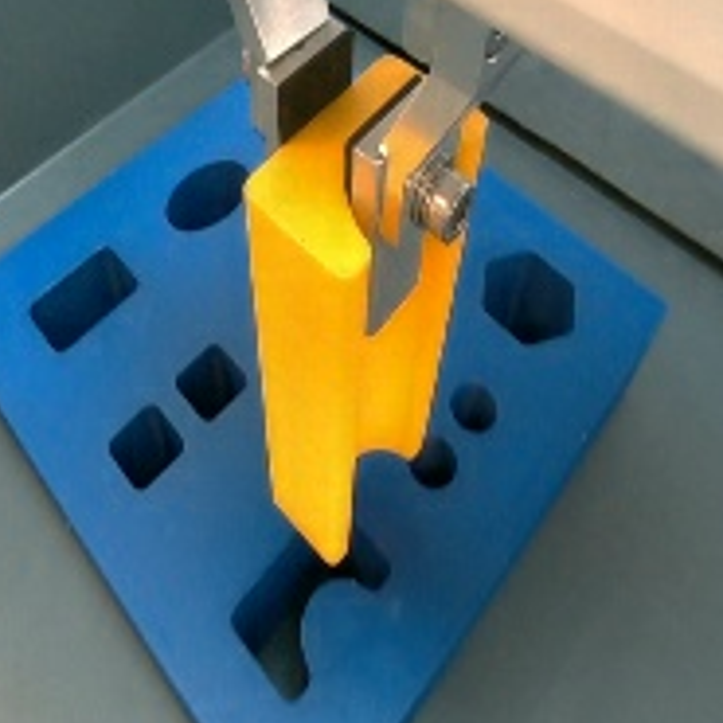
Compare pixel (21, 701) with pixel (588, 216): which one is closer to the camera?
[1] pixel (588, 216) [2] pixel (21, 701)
[2]
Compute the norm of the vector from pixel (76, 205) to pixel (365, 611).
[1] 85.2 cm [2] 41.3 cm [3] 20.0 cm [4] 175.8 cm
[3]
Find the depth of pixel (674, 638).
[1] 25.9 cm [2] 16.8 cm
[1]
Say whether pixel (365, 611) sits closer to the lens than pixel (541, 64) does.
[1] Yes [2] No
[1]
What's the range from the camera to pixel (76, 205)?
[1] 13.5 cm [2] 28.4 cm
[2]
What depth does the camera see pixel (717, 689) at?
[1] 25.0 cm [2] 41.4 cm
[1]
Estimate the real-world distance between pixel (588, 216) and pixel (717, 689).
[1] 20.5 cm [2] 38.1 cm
[1]
